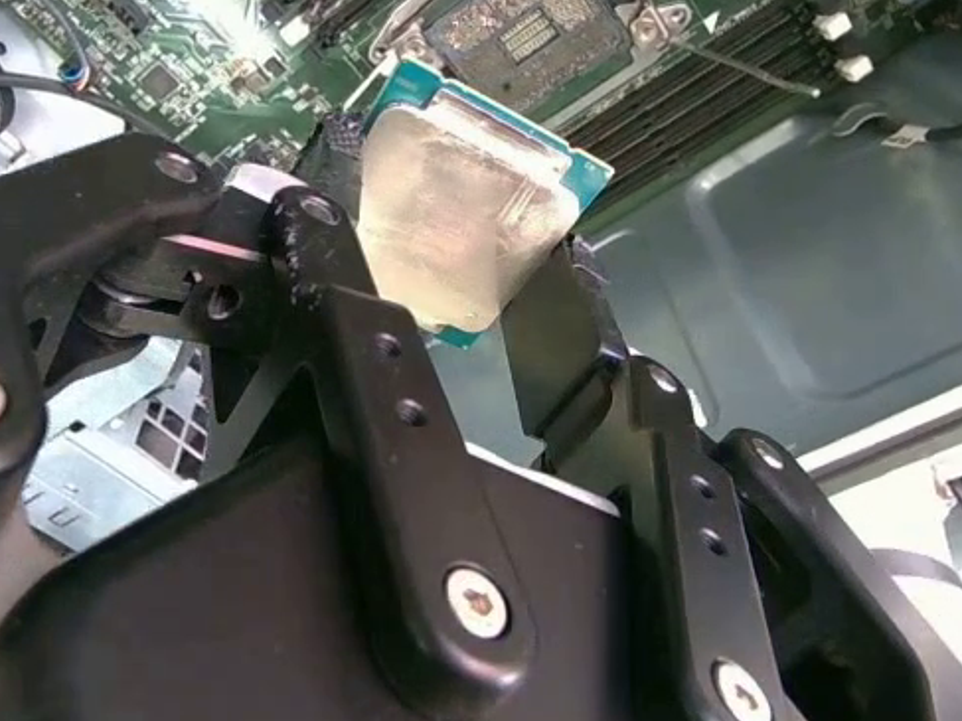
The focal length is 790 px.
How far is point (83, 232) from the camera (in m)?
0.084
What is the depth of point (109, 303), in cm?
9.9
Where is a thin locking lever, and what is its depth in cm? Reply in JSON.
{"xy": [751, 66], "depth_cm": 29.2}
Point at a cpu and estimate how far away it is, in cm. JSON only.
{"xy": [453, 220], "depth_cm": 14.7}
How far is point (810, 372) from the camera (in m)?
0.228
